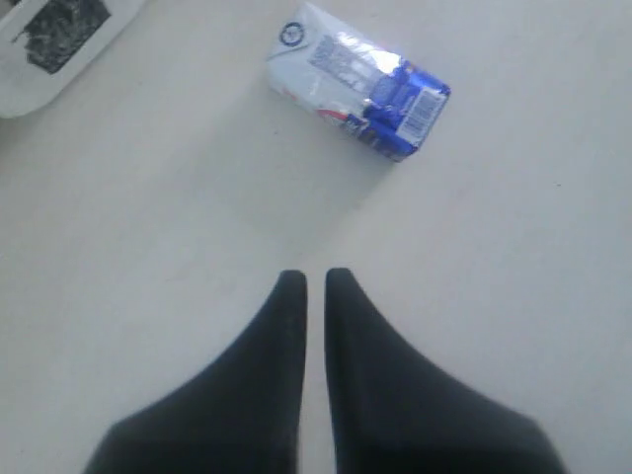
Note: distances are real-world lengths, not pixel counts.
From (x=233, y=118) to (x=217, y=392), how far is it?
27.2 centimetres

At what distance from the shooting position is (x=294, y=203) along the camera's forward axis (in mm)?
319

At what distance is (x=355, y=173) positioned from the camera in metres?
0.321

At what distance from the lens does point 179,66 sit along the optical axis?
329 millimetres

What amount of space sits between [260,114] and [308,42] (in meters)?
0.068

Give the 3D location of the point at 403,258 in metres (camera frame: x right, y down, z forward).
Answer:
(0.058, 0.028, 0.315)

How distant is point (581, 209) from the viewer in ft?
1.042

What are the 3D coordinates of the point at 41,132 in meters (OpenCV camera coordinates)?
(-0.179, -0.054, 0.324)

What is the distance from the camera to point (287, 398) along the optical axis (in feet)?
0.237

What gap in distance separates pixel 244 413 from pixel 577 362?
30.7cm

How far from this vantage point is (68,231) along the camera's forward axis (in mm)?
318

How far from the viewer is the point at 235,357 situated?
8.4 cm

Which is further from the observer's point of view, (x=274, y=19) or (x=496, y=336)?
(x=274, y=19)

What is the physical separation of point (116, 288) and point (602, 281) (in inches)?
12.25

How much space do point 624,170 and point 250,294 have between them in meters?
0.256

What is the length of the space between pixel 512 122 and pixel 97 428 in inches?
12.95

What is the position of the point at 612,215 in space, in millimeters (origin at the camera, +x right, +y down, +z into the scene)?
(193, 0, 317)

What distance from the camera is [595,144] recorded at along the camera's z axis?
12.68 inches

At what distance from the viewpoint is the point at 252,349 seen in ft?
0.285
